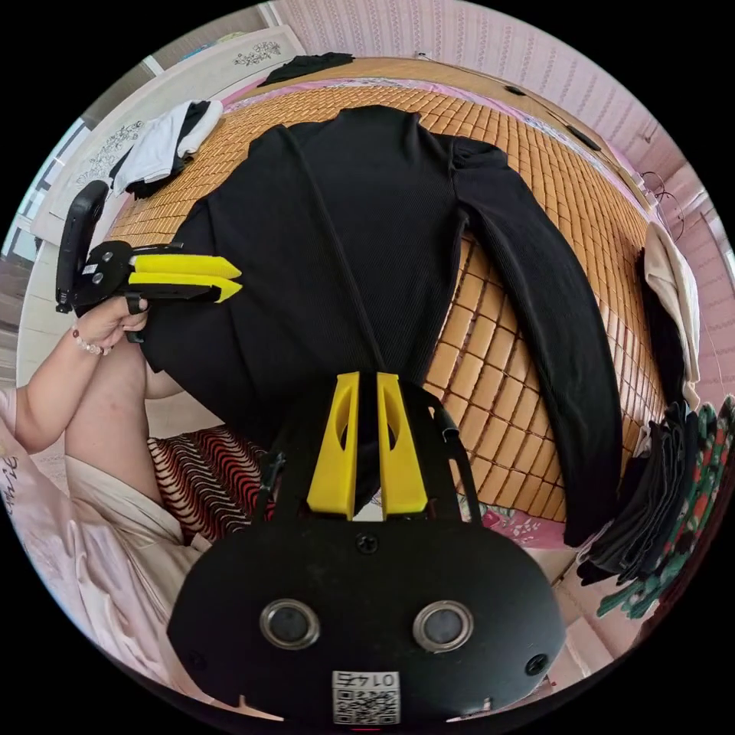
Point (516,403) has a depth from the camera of 0.172 metres.
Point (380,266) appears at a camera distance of 0.189 metres.
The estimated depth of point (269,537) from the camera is 0.043 metres.
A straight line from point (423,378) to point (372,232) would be 0.154 metres long.
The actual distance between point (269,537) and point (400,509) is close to 0.038 metres.
